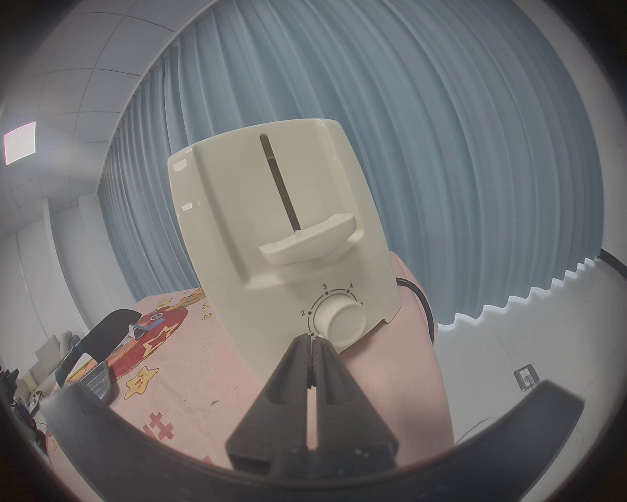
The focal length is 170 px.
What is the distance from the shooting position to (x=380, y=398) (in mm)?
74

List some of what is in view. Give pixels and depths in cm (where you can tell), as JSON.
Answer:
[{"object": "dial", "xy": [340, 322], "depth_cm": 9.0}, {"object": "lever", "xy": [307, 241]}]

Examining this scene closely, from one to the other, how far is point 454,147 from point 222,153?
84.5 centimetres

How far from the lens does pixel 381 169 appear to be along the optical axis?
639 mm

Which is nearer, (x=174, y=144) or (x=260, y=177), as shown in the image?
(x=260, y=177)

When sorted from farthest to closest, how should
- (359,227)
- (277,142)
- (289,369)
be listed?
(359,227) → (277,142) → (289,369)

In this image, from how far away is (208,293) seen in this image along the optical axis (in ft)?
0.251

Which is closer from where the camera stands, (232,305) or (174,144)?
(232,305)

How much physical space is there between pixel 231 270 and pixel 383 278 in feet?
0.329

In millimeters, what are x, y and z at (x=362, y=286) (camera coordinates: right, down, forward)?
(32, 24, 109)

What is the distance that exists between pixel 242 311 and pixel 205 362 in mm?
127

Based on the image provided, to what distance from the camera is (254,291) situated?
8.4cm

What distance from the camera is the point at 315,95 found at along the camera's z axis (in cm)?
56.0

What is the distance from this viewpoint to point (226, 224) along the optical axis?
78mm

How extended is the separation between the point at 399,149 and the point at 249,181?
0.730 metres

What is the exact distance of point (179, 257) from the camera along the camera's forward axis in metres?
1.193

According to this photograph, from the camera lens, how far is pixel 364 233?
108 mm

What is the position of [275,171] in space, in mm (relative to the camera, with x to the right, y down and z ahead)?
(-21, -44, 86)
